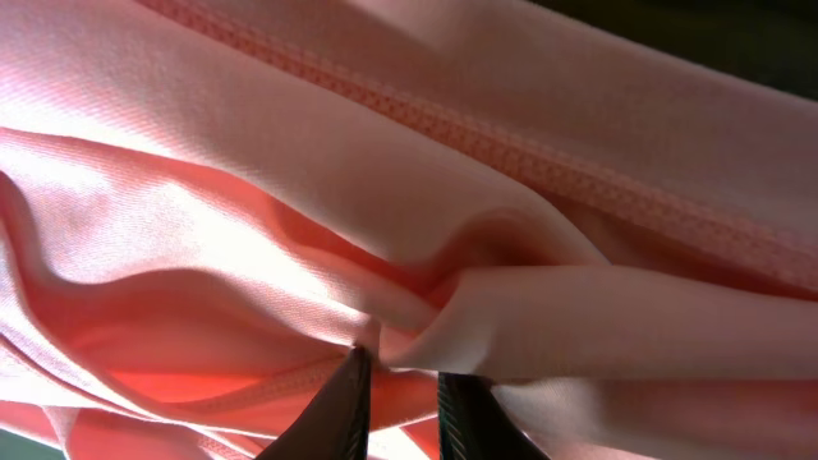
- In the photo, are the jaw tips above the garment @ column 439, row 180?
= no
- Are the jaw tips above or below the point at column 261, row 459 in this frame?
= above
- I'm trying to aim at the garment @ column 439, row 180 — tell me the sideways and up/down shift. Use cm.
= right by 0.6, then up by 5.0
